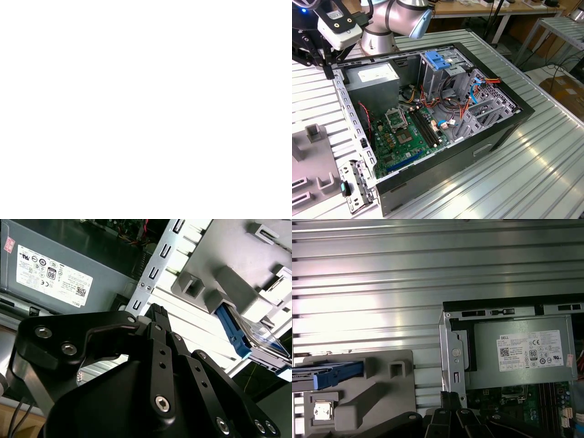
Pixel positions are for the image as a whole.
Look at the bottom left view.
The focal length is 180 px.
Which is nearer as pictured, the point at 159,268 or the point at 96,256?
the point at 159,268

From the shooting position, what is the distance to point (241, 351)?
0.234 meters

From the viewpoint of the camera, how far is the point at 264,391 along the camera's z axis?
5.406ft

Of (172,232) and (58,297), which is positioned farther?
(58,297)

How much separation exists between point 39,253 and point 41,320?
0.450 feet

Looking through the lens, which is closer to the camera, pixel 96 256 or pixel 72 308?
pixel 96 256

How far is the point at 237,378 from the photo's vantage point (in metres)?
1.559

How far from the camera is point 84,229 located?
0.245 meters

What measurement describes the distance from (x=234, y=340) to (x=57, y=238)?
0.830ft

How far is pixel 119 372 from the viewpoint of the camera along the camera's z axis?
7.9 centimetres

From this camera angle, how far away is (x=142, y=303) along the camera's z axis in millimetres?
187

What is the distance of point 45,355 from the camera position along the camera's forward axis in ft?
0.220

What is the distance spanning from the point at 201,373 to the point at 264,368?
5.643 ft

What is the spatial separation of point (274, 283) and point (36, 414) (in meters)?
1.161

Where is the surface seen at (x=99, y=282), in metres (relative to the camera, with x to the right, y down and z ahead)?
(-0.050, -0.048, 0.193)

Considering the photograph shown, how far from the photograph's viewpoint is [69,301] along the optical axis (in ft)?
0.679

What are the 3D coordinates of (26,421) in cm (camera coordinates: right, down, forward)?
(-61.5, 48.1, 92.1)
